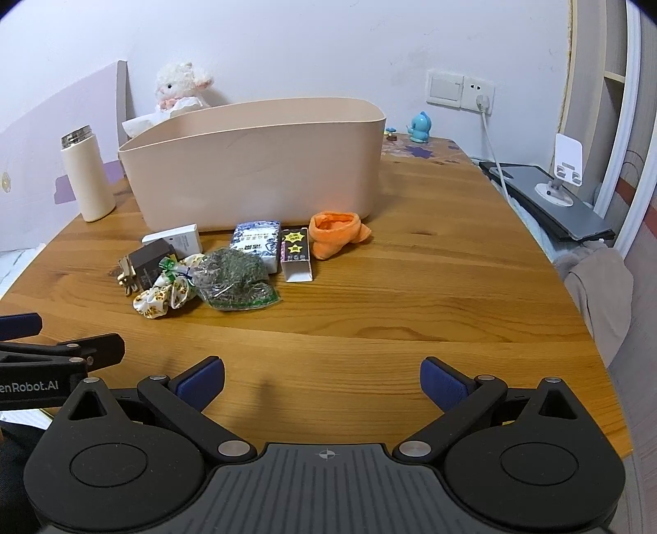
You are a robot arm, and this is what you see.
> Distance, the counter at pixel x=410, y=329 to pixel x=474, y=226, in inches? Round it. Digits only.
8
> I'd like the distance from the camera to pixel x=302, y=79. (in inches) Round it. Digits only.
23
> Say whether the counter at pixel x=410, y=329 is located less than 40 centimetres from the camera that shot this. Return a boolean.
true
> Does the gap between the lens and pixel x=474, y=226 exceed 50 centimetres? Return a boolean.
false
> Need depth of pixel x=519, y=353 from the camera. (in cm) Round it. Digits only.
20
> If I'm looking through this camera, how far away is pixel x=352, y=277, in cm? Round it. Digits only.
27
